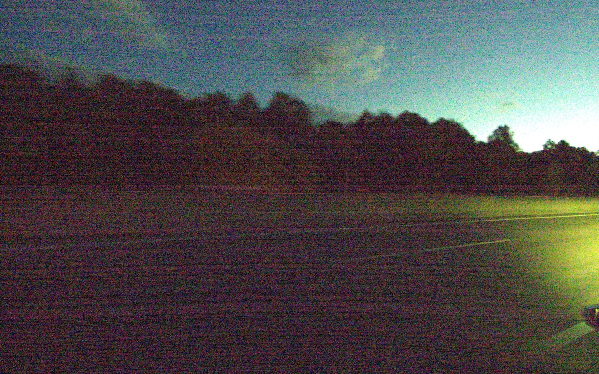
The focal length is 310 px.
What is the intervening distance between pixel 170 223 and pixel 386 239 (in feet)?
20.9

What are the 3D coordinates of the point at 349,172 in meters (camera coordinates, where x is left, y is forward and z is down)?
(-10.97, 70.55, -3.67)

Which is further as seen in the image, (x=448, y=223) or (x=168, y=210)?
(x=448, y=223)

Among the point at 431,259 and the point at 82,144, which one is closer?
the point at 431,259

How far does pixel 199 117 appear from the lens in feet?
168

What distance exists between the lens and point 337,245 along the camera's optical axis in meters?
7.83

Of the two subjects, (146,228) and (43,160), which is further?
(43,160)

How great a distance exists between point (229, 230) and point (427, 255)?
5.92 metres

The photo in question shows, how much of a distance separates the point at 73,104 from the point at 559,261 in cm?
6431

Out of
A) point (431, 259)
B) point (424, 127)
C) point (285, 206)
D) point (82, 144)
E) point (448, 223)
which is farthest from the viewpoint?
point (424, 127)

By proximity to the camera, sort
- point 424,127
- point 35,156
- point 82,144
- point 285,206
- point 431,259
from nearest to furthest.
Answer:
point 431,259
point 285,206
point 35,156
point 82,144
point 424,127

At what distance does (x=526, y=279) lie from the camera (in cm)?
530

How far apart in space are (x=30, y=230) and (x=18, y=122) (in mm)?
47123

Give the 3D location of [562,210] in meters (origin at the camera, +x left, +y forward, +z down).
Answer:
(-19.05, 22.45, 1.49)

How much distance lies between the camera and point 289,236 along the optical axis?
30.0 feet

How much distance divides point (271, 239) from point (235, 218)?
229cm

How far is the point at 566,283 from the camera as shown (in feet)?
17.1

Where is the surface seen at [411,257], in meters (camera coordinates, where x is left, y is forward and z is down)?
(-2.38, 6.63, 1.43)

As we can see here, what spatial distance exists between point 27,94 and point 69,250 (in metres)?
53.6

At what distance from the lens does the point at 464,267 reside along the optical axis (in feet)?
19.8

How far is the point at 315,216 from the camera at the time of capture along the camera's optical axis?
1176 cm

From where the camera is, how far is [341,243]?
26.8 ft

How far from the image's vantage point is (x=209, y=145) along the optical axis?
32.2 metres
